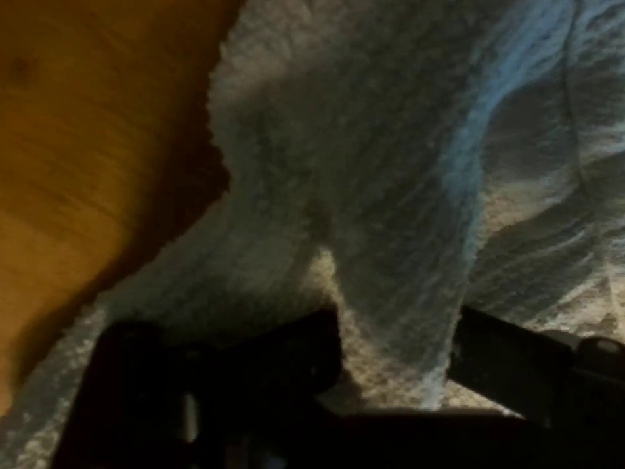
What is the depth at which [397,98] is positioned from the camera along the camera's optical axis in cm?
12.0

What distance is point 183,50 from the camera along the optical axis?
113 mm

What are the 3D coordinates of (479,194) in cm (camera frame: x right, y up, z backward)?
(4.5, 1.1, -13.3)

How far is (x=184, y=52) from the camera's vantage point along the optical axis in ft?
0.373

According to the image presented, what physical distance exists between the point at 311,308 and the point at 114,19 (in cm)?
8.8

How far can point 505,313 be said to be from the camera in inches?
6.13

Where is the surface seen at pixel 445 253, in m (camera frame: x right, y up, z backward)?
(0.034, -0.005, -0.126)

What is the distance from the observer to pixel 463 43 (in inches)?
4.64

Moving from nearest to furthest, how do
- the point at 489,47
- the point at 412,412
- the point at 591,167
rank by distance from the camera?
1. the point at 412,412
2. the point at 489,47
3. the point at 591,167

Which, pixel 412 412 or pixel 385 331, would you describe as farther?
pixel 385 331

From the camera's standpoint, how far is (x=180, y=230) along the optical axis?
129mm

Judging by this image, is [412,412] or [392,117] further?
[392,117]

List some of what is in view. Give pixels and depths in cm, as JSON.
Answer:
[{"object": "towel", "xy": [377, 181], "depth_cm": 12.3}]

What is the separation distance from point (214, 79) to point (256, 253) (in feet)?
0.147

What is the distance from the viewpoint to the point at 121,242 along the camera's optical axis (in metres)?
0.126

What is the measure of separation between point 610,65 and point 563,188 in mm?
35

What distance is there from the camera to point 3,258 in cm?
11.9

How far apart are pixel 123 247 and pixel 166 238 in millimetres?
11
